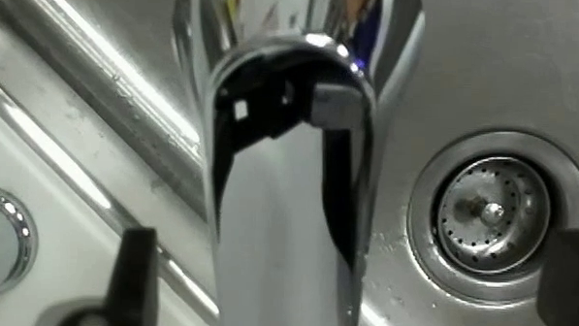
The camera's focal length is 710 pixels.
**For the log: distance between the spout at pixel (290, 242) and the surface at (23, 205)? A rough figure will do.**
approx 0.21 meters

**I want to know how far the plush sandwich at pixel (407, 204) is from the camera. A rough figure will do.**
No plush sandwich in view, so I can't say.

